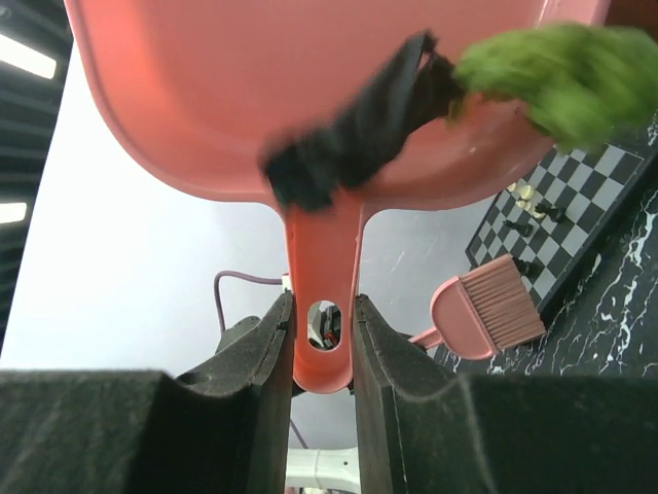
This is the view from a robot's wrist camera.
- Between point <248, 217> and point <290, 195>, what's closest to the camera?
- point <290, 195>
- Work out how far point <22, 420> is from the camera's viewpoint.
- 31 millimeters
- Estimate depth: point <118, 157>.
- 870 millimeters
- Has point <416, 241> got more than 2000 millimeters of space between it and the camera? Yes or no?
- no
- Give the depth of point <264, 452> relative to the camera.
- 71 millimeters
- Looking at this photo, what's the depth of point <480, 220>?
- 894 millimeters
